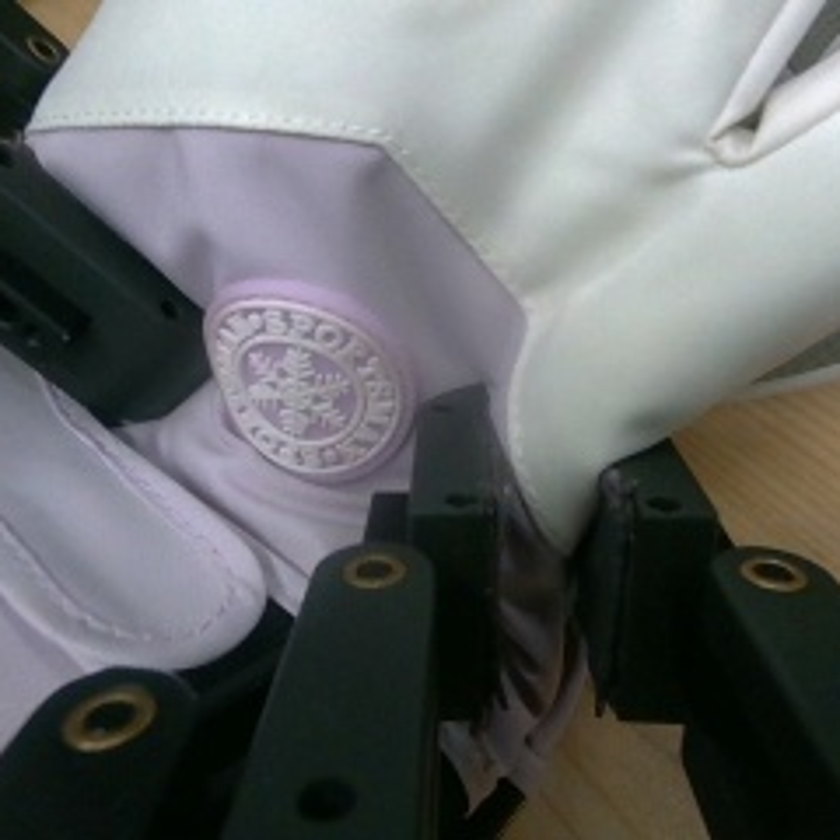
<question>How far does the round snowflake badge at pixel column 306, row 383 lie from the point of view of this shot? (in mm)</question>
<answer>~88mm</answer>
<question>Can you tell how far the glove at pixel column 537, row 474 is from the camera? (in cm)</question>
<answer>~9cm</answer>
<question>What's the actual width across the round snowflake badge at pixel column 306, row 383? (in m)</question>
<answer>~0.02m</answer>
